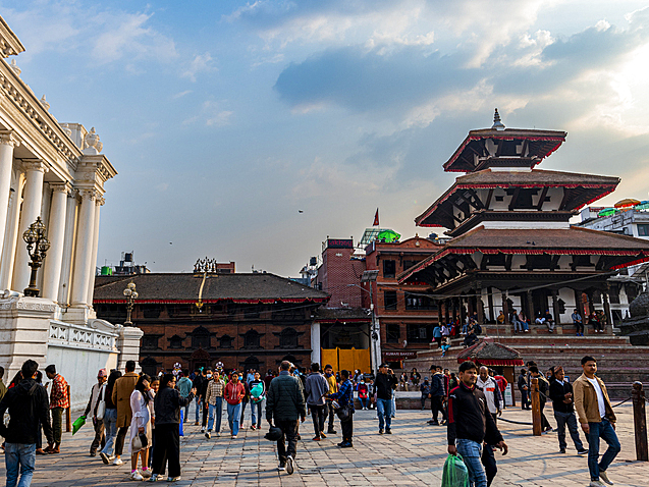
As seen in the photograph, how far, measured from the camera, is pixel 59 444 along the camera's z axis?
11.0 metres

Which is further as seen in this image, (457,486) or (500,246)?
(500,246)

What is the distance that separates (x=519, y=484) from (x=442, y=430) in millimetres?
7328

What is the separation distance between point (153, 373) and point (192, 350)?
12.7 ft

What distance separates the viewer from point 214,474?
8.91 metres

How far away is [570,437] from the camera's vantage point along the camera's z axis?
45.4ft

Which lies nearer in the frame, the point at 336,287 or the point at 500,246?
the point at 500,246

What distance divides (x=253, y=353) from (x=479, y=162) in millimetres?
22092

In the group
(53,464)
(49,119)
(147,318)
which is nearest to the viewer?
(53,464)

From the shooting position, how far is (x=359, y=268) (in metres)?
50.4

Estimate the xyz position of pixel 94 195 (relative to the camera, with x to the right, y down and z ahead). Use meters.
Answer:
(-13.00, -2.72, 29.82)

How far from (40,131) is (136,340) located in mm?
11026

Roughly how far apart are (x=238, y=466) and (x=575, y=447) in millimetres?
7283

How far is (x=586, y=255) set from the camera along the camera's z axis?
32.5 metres

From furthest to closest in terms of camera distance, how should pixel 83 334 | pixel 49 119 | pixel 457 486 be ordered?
1. pixel 49 119
2. pixel 83 334
3. pixel 457 486

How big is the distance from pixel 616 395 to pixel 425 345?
20341mm

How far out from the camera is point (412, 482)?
8271 millimetres

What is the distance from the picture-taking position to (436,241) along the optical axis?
176 feet

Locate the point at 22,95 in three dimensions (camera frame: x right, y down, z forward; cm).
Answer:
(-1219, -598, 2115)

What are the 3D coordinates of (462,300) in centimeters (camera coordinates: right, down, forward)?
(896, 372, 3657)

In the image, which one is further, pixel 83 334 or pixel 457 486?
pixel 83 334

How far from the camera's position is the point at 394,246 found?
157 ft

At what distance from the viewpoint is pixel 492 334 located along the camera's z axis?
2966 cm
